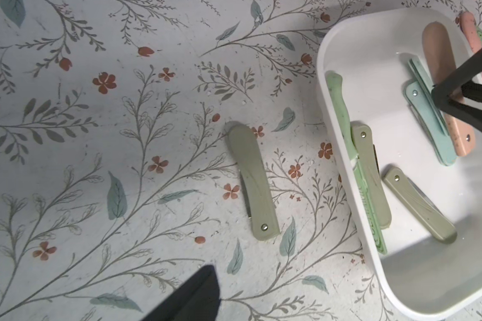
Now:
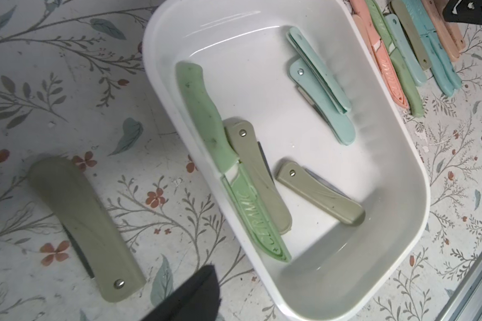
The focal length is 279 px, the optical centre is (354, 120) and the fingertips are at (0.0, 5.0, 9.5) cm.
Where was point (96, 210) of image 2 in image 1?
[260, 168]
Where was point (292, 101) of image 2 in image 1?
[404, 116]
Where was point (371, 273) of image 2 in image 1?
[455, 291]
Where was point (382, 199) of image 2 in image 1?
[475, 226]
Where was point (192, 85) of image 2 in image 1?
[333, 89]
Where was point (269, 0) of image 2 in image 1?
[400, 30]
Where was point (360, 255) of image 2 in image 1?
[447, 273]
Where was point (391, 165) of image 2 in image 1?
out of view
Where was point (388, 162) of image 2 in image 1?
out of view
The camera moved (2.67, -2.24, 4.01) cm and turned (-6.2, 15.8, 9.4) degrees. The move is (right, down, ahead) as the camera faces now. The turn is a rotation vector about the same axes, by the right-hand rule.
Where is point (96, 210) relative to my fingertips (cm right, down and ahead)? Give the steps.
Match in image 1: (260, 168)
Lens distortion: small
With the camera's turn undone = (260, 168) rotated by (6.2, -15.8, -9.4) degrees = (174, 165)
Disparity in x = 174 - 96 = 78 px
Pixels from centre = 174 - 354 = -180 px
Depth = (focal length * move right - pixels from centre * move ahead) / disparity = (279 * 2.67 - (-180) * 4.01) / 78 = (744.93 - (-721.8)) / 78 = 1466.73 / 78 = 18.8 cm
Right of the camera ~ -17.4 cm
Down from the camera ~ 5.7 cm
Offset = (right, down, depth) - fingertips = (-17.4, 5.7, 18.8) - (0.0, 5.0, 9.5) = (-17.4, 0.7, 9.3) cm
Would closing now pinch that exact spot? no
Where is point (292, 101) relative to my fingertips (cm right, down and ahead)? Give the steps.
Match in image 1: (404, 116)
Lens distortion: small
With the camera's turn undone = (404, 116) rotated by (6.2, -15.8, -9.4) degrees = (323, 84)
Disparity in x = 323 - 292 = 31 px
Pixels from centre = 323 - 354 = -31 px
Depth = (focal length * move right - pixels from centre * move ahead) / disparity = (279 * 2.67 - (-31) * 4.01) / 31 = (744.93 - (-124.31)) / 31 = 869.24 / 31 = 28.0 cm
Right of the camera = (x - centre x) * depth / focal length = (292 - 354) * 28.0 / 279 = -6.2 cm
Down from the camera = (y - centre y) * depth / focal length = (101 - 120) * 28.0 / 279 = -1.9 cm
Offset = (right, down, depth) - fingertips = (-6.2, -1.9, 28.0) - (0.0, 5.0, 9.5) = (-6.2, -6.9, 18.5) cm
Would closing now pinch that exact spot? no
